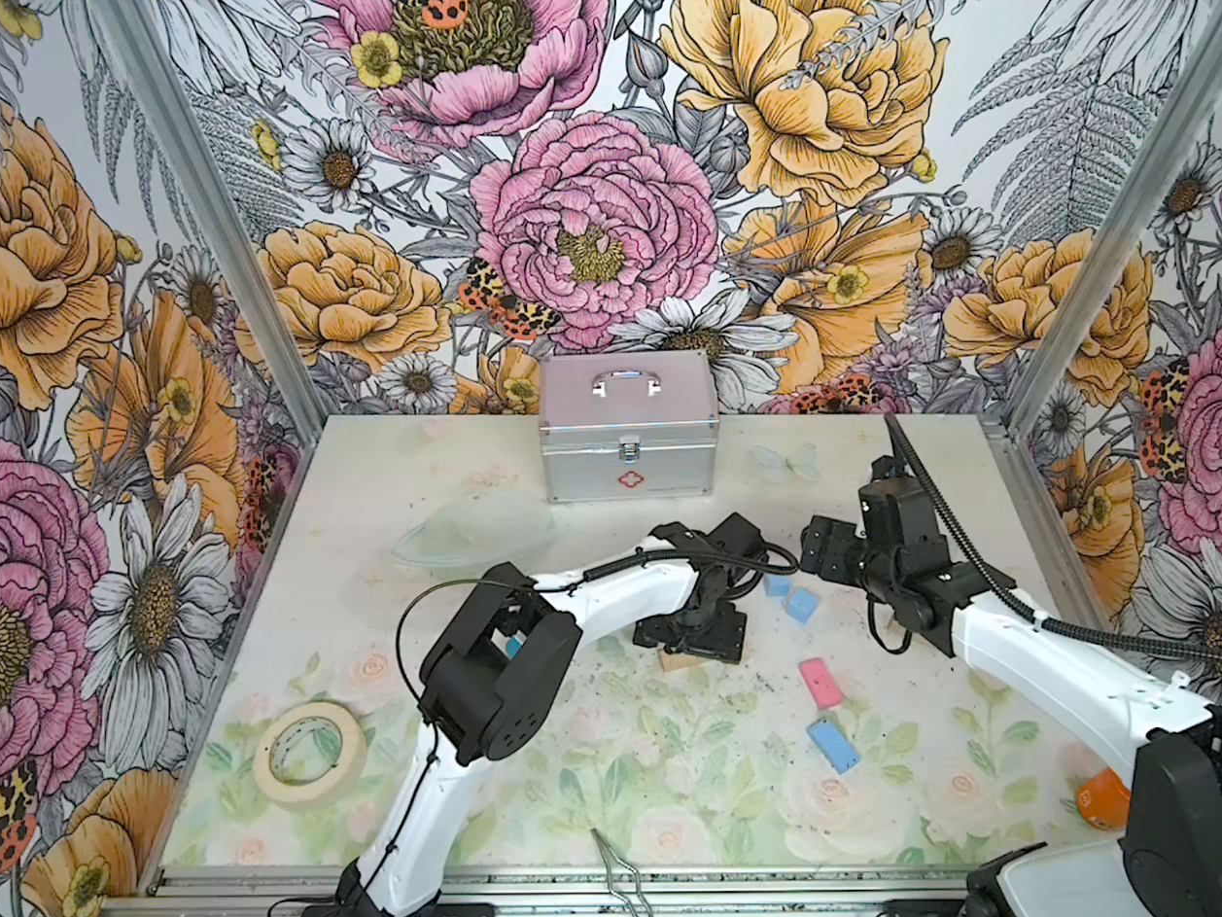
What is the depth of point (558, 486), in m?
1.09
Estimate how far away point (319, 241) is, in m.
1.01
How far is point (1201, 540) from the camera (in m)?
0.89
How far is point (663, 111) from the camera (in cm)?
89.1
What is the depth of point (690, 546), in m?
0.73
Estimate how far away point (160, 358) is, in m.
0.87
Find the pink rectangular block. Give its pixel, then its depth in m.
(827, 693), 0.926 m
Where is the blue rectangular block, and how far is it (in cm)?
(842, 756), 87.7 cm
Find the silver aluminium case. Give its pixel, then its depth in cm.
(625, 428), 102.1 cm
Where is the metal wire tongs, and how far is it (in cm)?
(621, 871), 78.2 cm
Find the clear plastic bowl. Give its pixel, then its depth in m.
(483, 527), 1.112 m
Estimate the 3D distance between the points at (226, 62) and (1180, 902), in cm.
115.3
